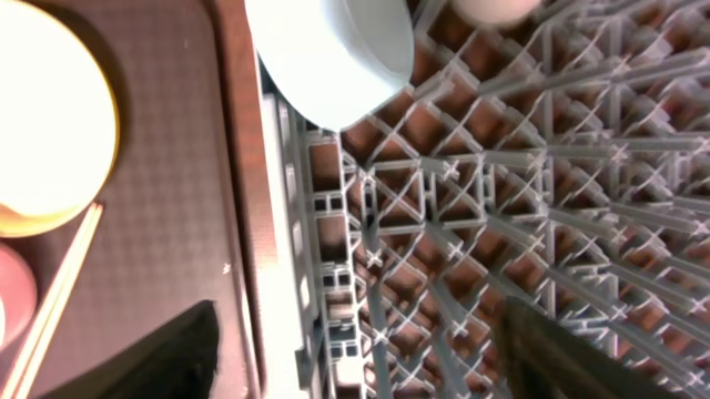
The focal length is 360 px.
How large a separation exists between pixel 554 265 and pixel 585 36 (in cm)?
18.9

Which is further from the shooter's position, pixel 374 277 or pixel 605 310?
pixel 374 277

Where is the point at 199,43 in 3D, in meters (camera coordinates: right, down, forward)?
(-0.126, -0.128, 0.296)

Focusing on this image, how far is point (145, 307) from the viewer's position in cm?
33.0

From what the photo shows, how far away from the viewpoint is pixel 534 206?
0.305 metres

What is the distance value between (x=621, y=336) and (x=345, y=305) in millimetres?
248

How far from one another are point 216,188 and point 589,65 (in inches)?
12.80

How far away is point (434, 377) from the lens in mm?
339

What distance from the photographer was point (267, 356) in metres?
0.339

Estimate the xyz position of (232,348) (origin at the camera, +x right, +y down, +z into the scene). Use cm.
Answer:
(-11.2, 14.2, 33.6)

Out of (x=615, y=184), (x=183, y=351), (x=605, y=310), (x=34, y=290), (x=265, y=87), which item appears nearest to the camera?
(x=183, y=351)

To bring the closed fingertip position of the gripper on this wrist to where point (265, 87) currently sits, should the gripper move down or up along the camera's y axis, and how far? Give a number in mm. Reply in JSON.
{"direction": "up", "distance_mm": 99}

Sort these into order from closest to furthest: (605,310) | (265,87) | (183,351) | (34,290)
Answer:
(183,351) < (265,87) < (605,310) < (34,290)

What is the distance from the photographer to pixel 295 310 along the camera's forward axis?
230 millimetres

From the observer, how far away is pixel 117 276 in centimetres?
32.5

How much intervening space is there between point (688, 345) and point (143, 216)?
50.3 centimetres

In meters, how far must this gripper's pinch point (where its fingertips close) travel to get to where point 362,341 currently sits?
0.249

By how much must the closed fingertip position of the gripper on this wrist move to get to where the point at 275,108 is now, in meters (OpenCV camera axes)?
(-0.044, -0.088, 0.116)

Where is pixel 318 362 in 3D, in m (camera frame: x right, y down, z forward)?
(-0.027, 0.134, 0.292)

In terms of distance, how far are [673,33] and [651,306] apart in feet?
0.756

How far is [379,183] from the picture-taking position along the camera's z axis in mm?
298

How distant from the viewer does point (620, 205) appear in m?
0.301

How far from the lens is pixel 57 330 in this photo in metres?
0.333

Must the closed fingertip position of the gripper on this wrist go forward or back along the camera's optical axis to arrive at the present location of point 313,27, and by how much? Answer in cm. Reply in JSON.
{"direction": "forward", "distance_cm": 8.4}

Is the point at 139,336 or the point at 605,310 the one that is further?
the point at 139,336

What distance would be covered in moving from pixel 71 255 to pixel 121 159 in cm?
10.2
